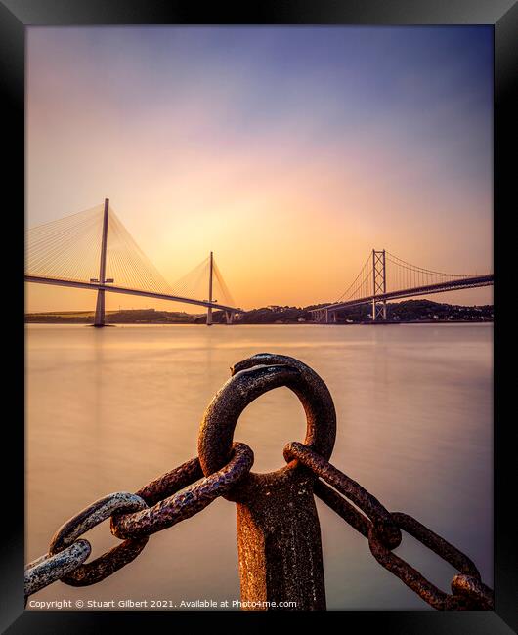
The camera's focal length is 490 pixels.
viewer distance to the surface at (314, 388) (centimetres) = 52.2
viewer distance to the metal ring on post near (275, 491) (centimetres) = 51.3
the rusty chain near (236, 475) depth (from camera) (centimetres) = 47.4
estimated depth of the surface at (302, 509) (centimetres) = 51.7
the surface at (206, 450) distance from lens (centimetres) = 48.9
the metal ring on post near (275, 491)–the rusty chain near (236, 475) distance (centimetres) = 6.3
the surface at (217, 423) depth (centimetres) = 48.8
